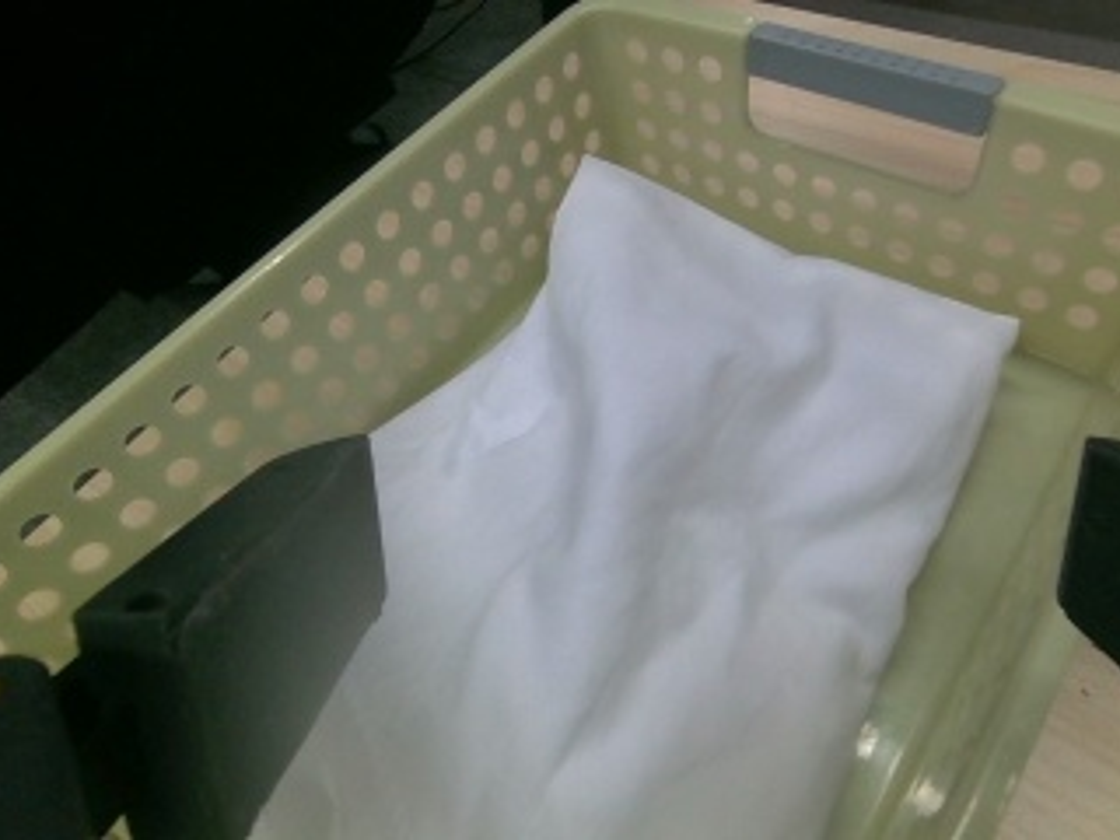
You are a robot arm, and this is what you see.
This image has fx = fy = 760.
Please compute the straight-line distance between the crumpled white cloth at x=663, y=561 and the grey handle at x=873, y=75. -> I'd say 15.4 centimeters.
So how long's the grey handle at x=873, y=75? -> Around 7.8 centimeters, longest side.
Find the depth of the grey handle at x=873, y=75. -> It's roughly 22.2 centimeters from the lens.
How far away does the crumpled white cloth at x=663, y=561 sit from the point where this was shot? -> The camera is 18.0 centimeters from the crumpled white cloth at x=663, y=561.
